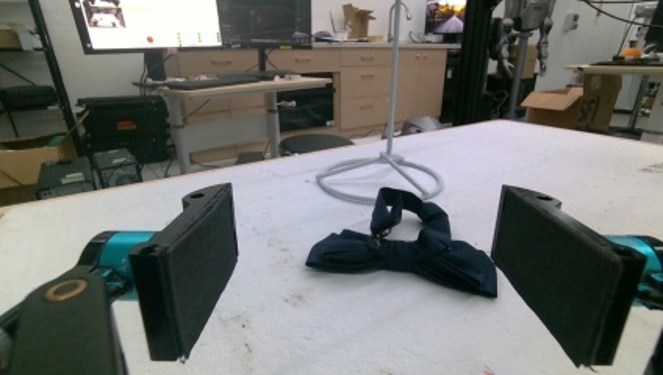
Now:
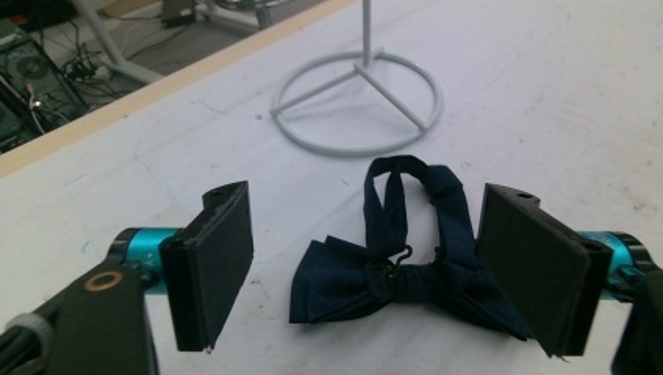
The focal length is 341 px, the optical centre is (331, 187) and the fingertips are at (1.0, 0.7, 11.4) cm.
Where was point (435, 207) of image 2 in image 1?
[424, 227]
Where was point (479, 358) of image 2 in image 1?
[448, 303]
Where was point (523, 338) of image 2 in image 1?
[492, 295]
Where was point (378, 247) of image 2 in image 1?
[377, 222]
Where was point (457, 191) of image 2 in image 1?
[442, 217]
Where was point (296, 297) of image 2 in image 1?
[313, 251]
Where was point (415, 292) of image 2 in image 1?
[402, 256]
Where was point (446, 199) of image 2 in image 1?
[433, 222]
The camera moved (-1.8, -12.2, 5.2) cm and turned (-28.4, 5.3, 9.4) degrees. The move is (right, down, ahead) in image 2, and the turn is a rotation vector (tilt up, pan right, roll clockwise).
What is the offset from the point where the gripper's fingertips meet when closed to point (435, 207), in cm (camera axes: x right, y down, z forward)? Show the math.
Match in image 1: (424, 227)
Lens distortion: small
Without the rotation = (424, 227) rotated by (28.4, -5.3, -9.4) degrees = (387, 38)
Shift in y = 38 − 207 = -169 px
Pixels from centre = 38 − 187 = -149 px
Depth = (focal length × move down − pixels from centre × move ahead) ÷ shift = (341 × (-12.2) − (-149) × 5.2) ÷ (-169) = (-4160.2 − (-774.8)) ÷ (-169) = -3385.4 ÷ (-169) = 20.0 cm
Right of the camera = (x − centre x) × depth ÷ focal length = (435 − 331) × 20.0 ÷ 341 = 6.1 cm
Down from the camera = (y − centre y) × depth ÷ focal length = (207 − 187) × 20.0 ÷ 341 = 1.2 cm
Offset = (right, down, depth) − fingertips = (6.1, 1.2, 20.0) − (1.0, 0.7, 11.4) = (5.1, 0.5, 8.6) cm
Between the fingers? no
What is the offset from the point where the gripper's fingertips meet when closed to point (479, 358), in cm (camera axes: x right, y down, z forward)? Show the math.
Match in image 1: (448, 303)
Lens distortion: small
Without the rotation = (448, 303) rotated by (28.4, -5.3, -9.4) degrees = (413, 112)
Shift in y = 112 − 358 = -246 px
Pixels from centre = 112 − 187 = -75 px
Depth = (focal length × move down − pixels from centre × move ahead) ÷ shift = (341 × (-12.2) − (-75) × 5.2) ÷ (-246) = (-4160.2 − (-390)) ÷ (-246) = -3770.2 ÷ (-246) = 15.3 cm
Right of the camera = (x − centre x) × depth ÷ focal length = (479 − 331) × 15.3 ÷ 341 = 6.6 cm
Down from the camera = (y − centre y) × depth ÷ focal length = (358 − 187) × 15.3 ÷ 341 = 7.7 cm
Offset = (right, down, depth) − fingertips = (6.6, 7.7, 15.3) − (1.0, 0.7, 11.4) = (5.6, 7.0, 3.9) cm
Between the fingers? no
